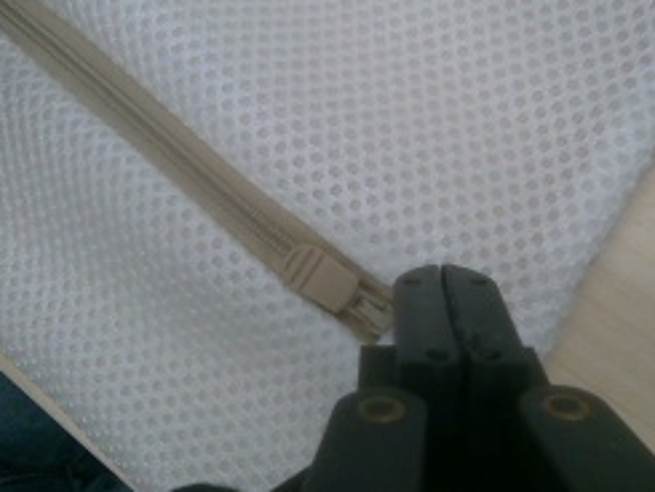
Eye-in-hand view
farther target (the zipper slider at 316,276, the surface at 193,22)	The surface at 193,22
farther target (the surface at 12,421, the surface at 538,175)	The surface at 12,421
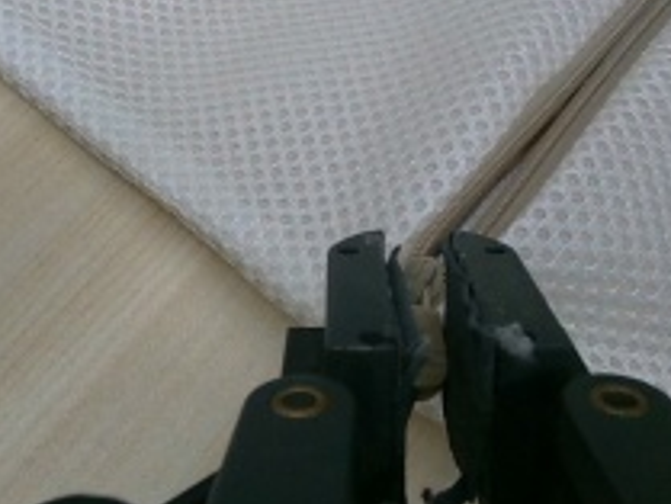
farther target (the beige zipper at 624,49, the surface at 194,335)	The beige zipper at 624,49
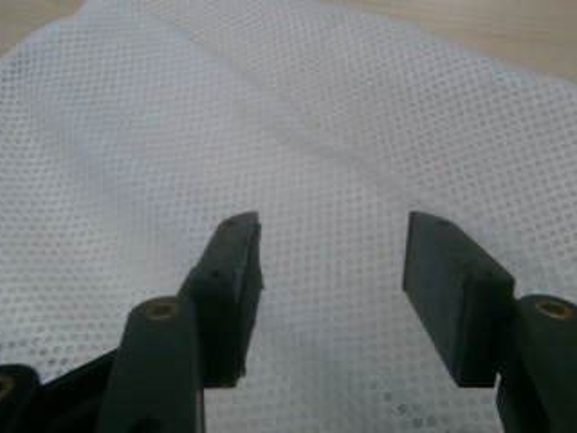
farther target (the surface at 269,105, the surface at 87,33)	The surface at 87,33
